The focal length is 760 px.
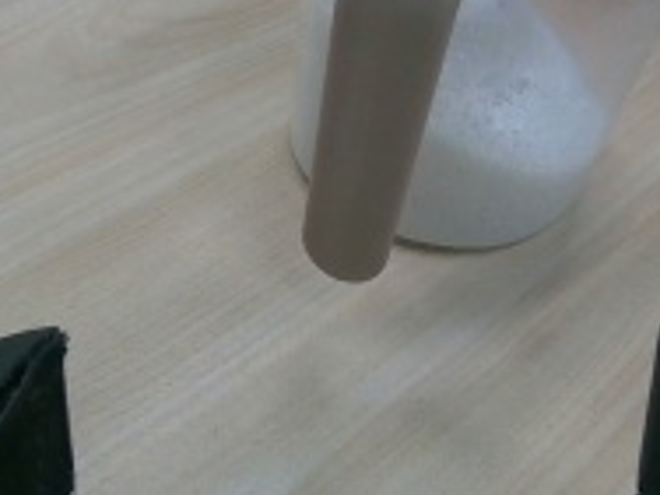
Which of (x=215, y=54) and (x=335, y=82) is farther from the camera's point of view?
(x=215, y=54)

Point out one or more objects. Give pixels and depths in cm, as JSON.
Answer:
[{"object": "jar", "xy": [503, 86], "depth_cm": 15.2}]

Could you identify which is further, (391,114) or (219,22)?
(219,22)

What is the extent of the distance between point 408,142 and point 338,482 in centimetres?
6.5

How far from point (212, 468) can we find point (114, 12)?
0.519 feet

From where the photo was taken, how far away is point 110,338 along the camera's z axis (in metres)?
0.160

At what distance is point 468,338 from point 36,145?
0.120m

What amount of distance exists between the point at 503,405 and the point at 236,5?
158mm

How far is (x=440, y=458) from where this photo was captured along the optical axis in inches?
5.90

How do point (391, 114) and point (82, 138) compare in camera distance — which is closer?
point (391, 114)

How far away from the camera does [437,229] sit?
0.180 meters

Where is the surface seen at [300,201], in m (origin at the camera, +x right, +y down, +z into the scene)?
(-0.008, -0.011, 0.194)

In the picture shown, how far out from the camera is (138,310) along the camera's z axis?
16.6 cm

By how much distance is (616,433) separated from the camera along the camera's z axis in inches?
6.23

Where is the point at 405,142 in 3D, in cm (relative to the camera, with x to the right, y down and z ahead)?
(1.2, -1.7, 12.7)

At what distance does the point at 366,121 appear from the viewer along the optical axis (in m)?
0.125

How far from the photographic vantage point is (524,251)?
0.191m

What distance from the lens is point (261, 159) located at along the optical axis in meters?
0.203
